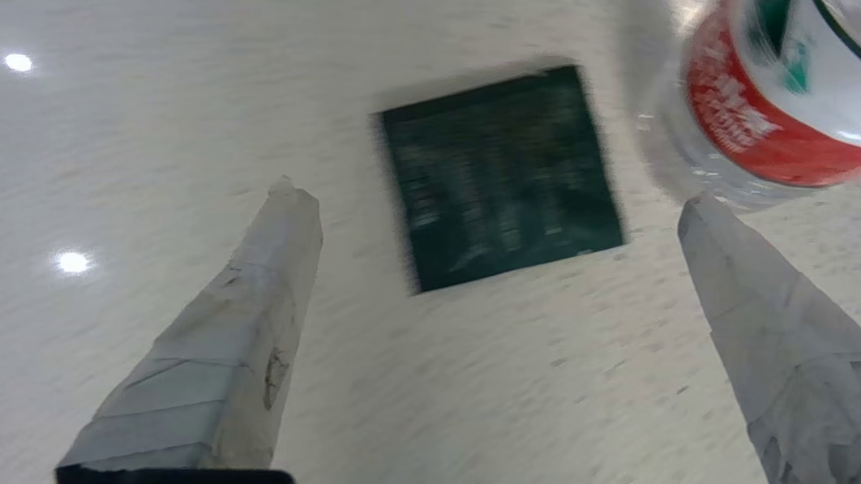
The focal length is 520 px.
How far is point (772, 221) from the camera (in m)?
0.195
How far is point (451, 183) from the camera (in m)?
0.207
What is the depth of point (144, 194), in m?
0.220
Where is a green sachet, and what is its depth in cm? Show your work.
Pixel: (500, 175)
Endpoints: (399, 200), (602, 152)
Size in pixels = √((602 − 399)² + (200 − 152)²) = 209 px
True size ≈ 8.2 cm
Distance from the camera = focal length × true size ÷ size in pixels = 520 × 8.2 ÷ 209 = 20.4 cm
